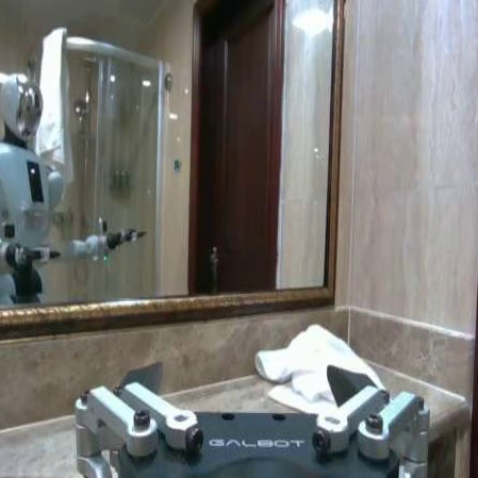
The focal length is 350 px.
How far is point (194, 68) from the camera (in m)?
1.97
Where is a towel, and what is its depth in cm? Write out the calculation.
Location: (298, 366)
Opposite edges: (269, 395), (353, 353)
Apparent span = sqrt((353 - 269)^2 + (395 - 353)^2) = 94 px
True span: about 23.9 cm
Depth = focal length * true span / apparent span = 350 * 23.9 / 94 = 89.0 cm
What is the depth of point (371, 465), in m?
0.12
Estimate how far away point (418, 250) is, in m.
0.97
